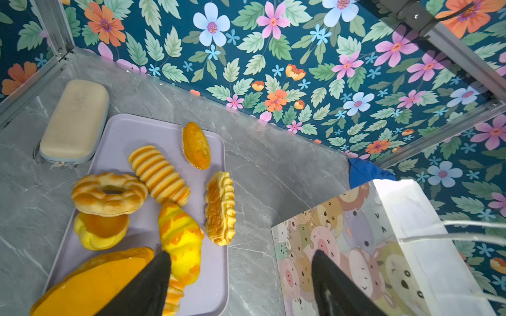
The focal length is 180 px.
how far ahead along the gripper direction is the pale beige bar-shaped case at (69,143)
Use millimetres. 233
Side offset from my fingertips to the pale beige bar-shaped case in millimetres? Use signs: + is left. 302
